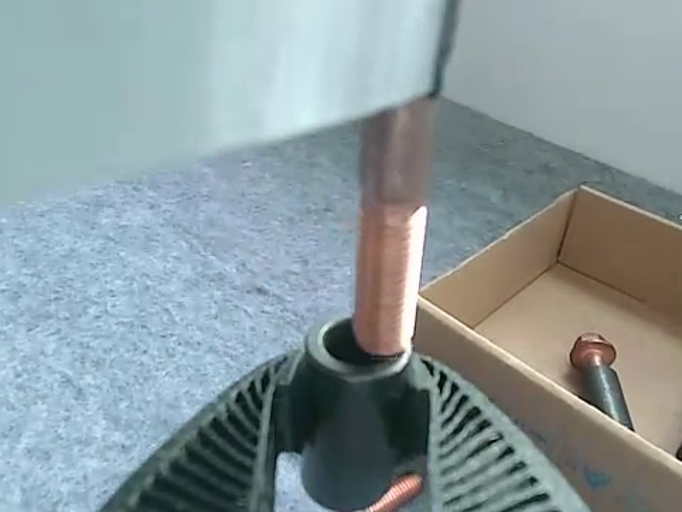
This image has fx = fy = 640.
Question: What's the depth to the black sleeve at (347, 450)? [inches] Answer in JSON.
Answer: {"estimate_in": 4.3}

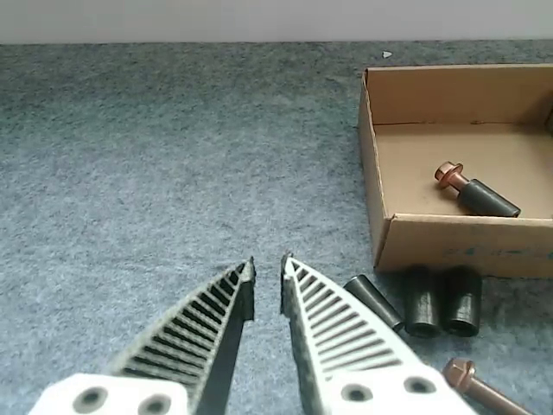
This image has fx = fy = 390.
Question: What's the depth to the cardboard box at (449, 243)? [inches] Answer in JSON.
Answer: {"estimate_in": 8.2}

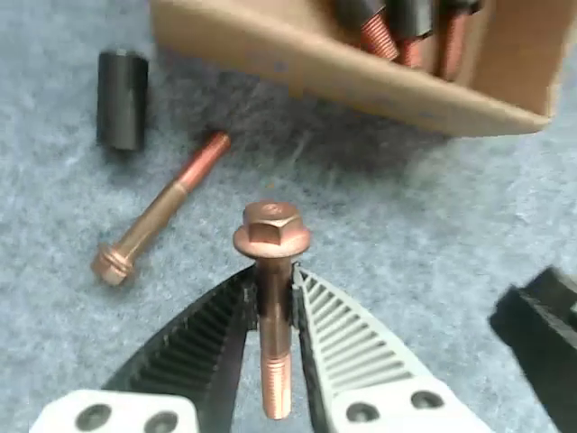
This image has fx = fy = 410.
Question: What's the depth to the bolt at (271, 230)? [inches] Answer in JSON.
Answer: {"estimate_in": 4.1}

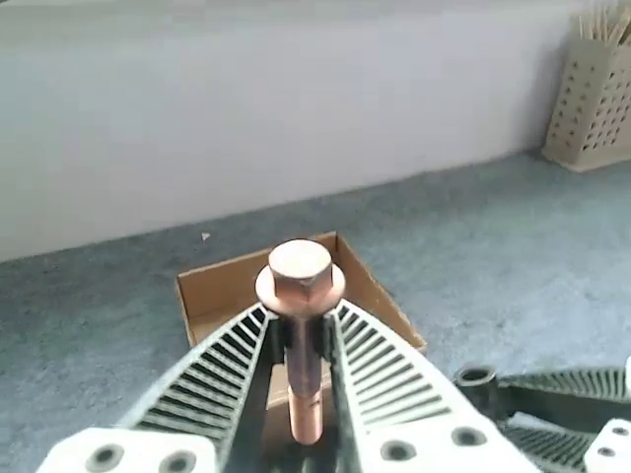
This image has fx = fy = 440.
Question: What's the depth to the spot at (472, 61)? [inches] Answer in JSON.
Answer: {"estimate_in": 20.8}

